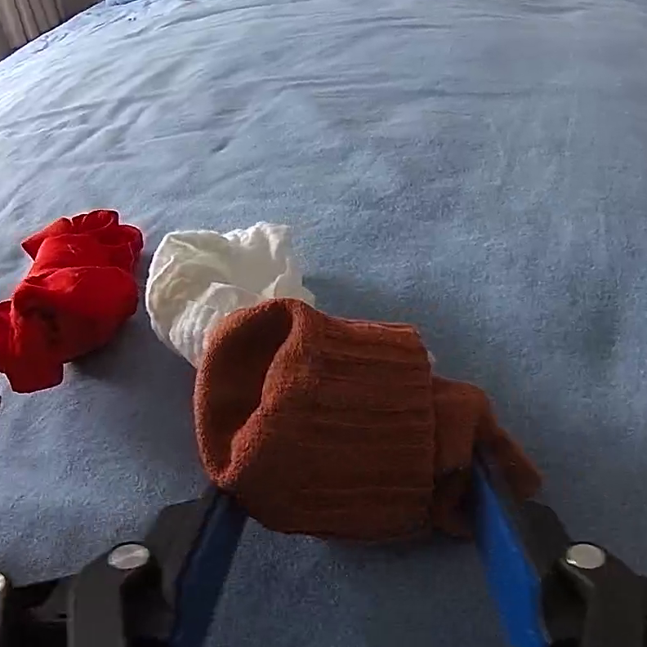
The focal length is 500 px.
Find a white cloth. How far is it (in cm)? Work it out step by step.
Pixel: (206, 275)
Edge pixels: (150, 319), (289, 241)
Span in the image = √((289 - 150)² + (319 - 241)²) = 159 px
Physical span ≈ 5.0 cm
Depth = focal length · physical span / span in the image = 500 · 5.0 / 159 = 15.7 cm
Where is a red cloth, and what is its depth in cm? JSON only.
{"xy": [74, 297], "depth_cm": 15.4}
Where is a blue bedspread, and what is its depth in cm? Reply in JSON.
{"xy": [515, 146], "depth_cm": 24.2}
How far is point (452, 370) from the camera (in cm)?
15.8
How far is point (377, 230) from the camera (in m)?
0.209
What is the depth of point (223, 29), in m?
0.537
